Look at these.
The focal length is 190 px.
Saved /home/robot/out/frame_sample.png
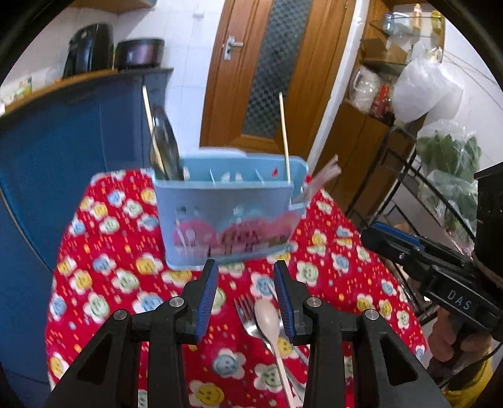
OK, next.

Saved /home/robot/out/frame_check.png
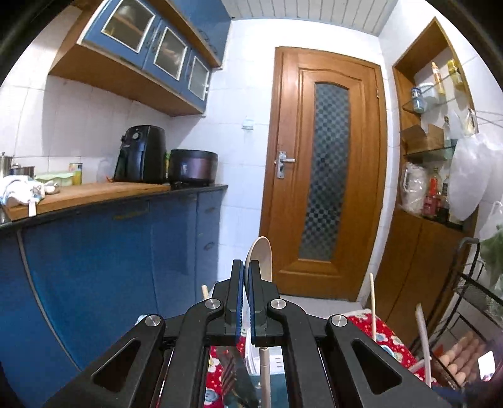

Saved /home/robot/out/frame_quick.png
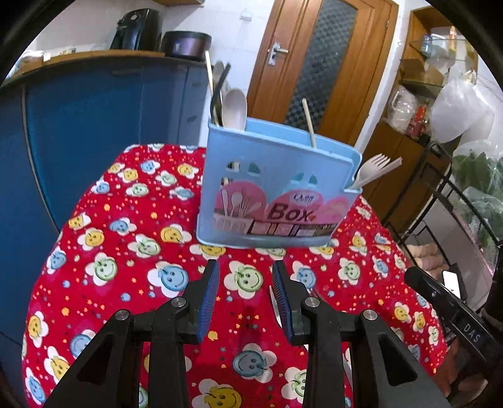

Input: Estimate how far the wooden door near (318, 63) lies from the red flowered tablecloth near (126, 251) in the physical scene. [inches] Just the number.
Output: 57.0
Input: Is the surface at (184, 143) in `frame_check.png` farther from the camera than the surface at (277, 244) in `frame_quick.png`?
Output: yes
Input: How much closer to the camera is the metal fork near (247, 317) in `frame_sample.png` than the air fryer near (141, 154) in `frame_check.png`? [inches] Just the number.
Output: 21.2
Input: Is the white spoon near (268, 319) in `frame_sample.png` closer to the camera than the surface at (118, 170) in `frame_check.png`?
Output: yes
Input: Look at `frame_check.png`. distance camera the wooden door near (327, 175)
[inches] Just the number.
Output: 48.1
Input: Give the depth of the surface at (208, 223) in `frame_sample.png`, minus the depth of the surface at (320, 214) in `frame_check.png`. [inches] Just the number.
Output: -42.1
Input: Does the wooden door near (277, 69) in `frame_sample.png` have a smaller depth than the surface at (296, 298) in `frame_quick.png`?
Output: no
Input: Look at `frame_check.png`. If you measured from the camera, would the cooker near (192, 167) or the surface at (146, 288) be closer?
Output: surface at (146, 288)
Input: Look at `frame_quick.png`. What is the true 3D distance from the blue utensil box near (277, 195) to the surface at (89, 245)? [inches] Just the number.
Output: 8.7
